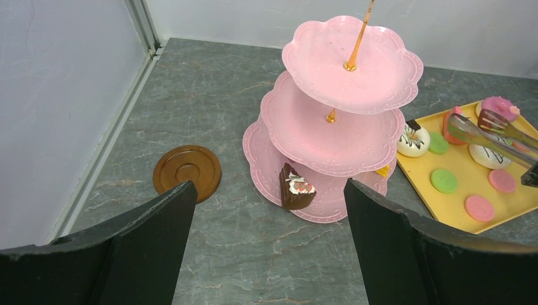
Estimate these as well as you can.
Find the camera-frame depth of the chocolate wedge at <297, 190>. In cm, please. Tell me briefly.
Around 40.1 cm.
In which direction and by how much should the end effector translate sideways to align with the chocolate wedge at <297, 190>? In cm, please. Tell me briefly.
3.8 cm right, roughly.
